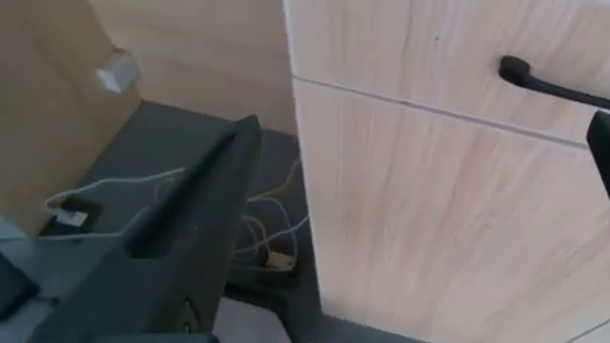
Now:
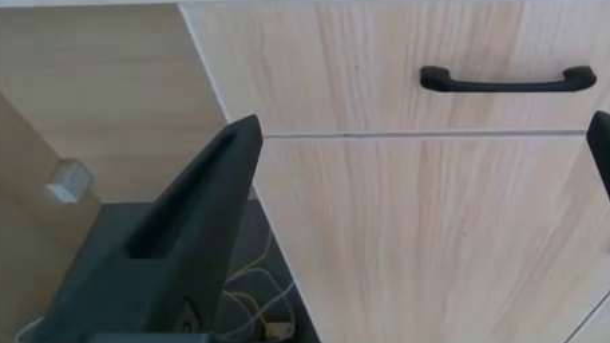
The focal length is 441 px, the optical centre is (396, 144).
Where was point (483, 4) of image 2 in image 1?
[593, 6]
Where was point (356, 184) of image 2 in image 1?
[398, 152]
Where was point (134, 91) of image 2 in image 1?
[197, 0]
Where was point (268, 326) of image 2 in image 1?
[271, 254]
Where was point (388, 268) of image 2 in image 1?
[404, 238]
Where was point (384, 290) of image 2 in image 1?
[394, 256]
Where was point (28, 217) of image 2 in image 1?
[76, 96]
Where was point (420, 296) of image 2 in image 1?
[426, 271]
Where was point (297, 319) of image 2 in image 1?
[300, 255]
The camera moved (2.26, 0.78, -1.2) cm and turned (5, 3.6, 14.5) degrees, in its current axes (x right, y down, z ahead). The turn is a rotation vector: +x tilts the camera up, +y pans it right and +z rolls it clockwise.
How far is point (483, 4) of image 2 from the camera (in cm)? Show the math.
Same point in image 1: (593, 6)
Lens distortion: small
Without the rotation = (593, 6) rotated by (-5, -3.6, -14.5) degrees = (522, 11)
Parallax in x = 522 − 483 = 39 px
Pixels from centre = 522 − 396 = 126 px
Depth = (focal length × move right − pixels from centre × move ahead) / parallax = (441 × 2.26 − 126 × (-1.2)) / 39 = (996.66 − (-151.2)) / 39 = 1147.86 / 39 = 29.4 cm
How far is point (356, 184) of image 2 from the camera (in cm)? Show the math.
Same point in image 1: (398, 152)
Lens distortion: small
Without the rotation = (398, 152) rotated by (-5, -3.6, -14.5) degrees = (377, 193)
Parallax in x = 377 − 356 = 21 px
Pixels from centre = 377 − 396 = -19 px
Depth = (focal length × move right − pixels from centre × move ahead) / parallax = (441 × 2.26 − (-19) × (-1.2)) / 21 = (996.66 − 22.8) / 21 = 973.86 / 21 = 46.4 cm
